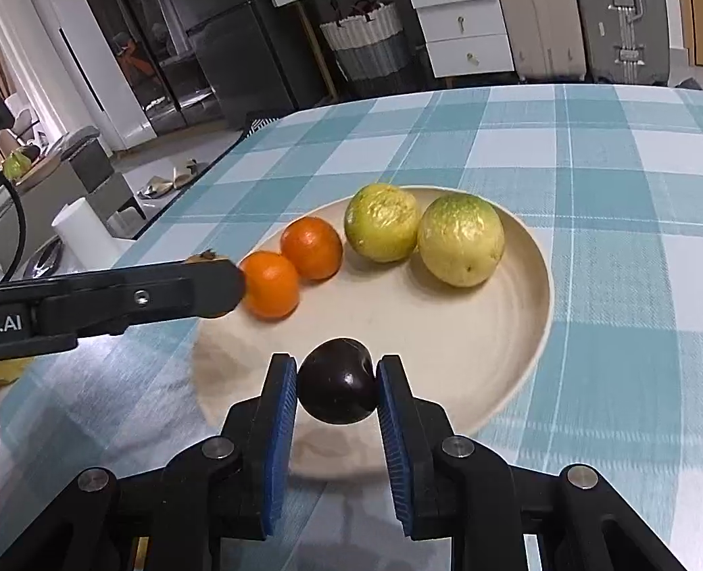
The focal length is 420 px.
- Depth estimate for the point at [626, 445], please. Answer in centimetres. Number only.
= 14.1
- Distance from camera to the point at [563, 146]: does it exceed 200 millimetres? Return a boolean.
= true
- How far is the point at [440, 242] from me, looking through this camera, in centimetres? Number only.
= 21.3
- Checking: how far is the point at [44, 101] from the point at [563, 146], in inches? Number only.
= 147.0
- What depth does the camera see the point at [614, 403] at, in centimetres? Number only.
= 15.8
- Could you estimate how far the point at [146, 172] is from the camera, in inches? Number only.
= 93.6
